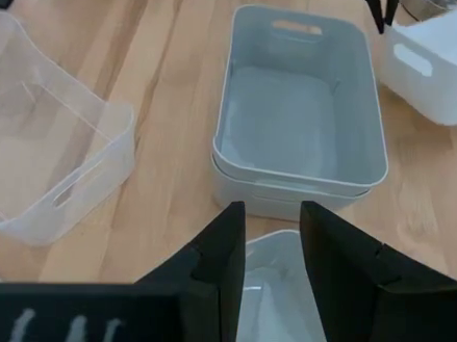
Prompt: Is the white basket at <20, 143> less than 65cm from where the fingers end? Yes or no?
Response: yes

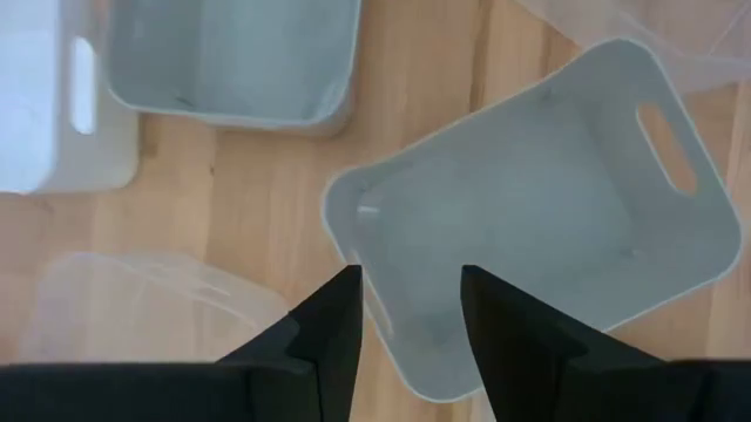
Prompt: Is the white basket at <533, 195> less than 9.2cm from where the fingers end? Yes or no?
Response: no

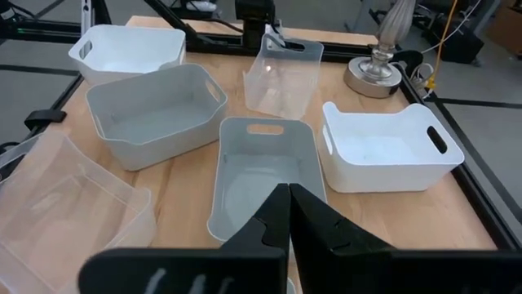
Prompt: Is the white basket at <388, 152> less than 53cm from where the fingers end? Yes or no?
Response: yes

